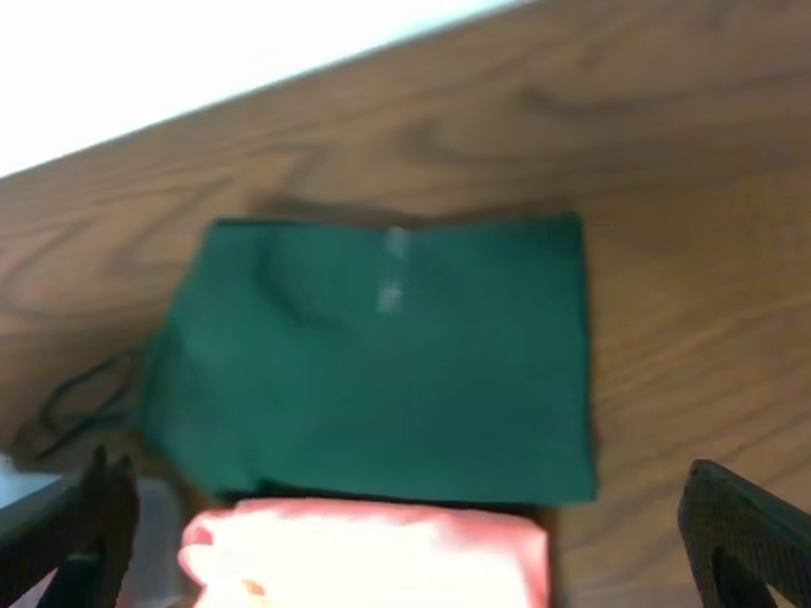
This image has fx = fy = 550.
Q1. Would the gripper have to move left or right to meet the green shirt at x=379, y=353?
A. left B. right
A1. A

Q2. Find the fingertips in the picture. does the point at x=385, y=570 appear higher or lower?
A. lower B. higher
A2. A

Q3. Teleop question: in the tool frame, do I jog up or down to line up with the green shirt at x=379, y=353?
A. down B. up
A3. A

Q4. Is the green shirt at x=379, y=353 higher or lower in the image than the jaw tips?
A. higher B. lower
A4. A

